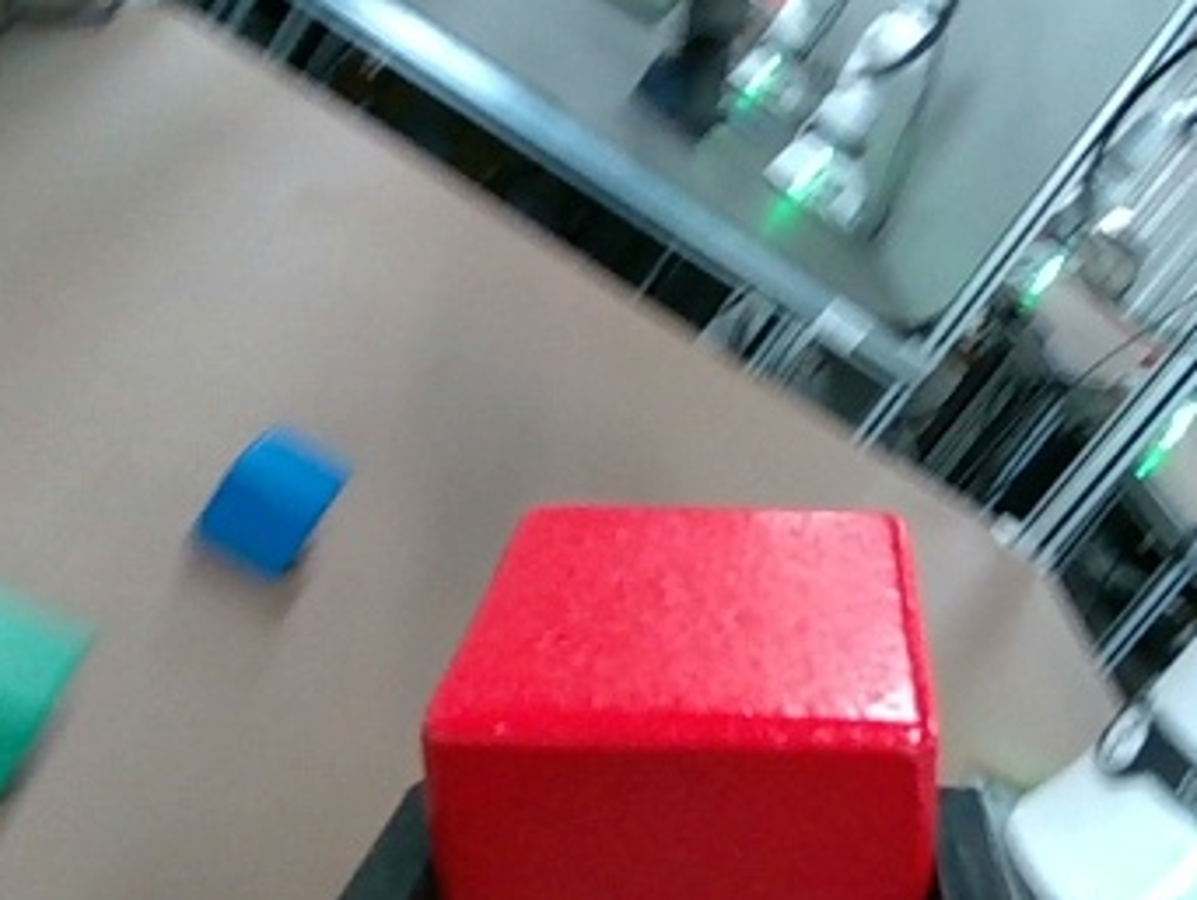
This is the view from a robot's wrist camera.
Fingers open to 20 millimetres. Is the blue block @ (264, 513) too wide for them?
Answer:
yes
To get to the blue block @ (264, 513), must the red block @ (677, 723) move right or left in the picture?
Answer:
left
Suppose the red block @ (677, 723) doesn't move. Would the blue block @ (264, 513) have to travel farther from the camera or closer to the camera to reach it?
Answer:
closer
